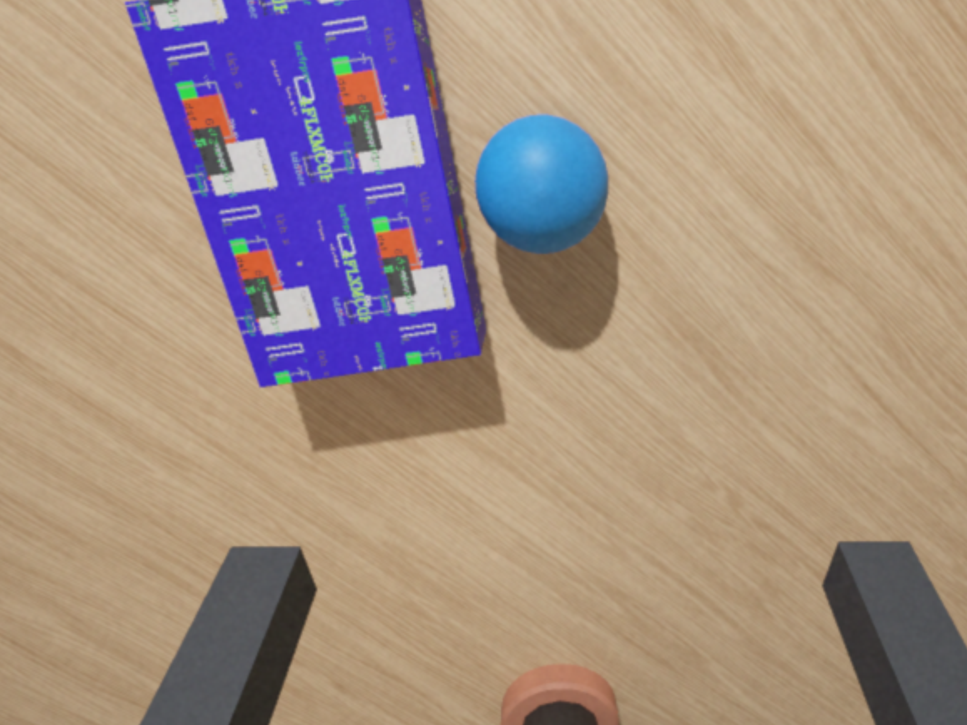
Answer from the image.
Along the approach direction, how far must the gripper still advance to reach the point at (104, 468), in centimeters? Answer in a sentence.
The along-axis distance from the fingertips to the point at (104, 468) works out to 21.2 centimeters.

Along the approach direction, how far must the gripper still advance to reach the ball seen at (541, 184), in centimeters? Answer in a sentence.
The along-axis distance from the fingertips to the ball seen at (541, 184) works out to 20.3 centimeters.

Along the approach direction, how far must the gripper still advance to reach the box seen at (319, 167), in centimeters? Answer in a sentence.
The along-axis distance from the fingertips to the box seen at (319, 167) works out to 22.0 centimeters.

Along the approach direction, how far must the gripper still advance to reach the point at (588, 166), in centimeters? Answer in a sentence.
The along-axis distance from the fingertips to the point at (588, 166) works out to 21.5 centimeters.

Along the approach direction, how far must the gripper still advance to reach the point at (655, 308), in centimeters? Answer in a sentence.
The along-axis distance from the fingertips to the point at (655, 308) works out to 25.1 centimeters.

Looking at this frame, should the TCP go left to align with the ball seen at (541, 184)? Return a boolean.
true

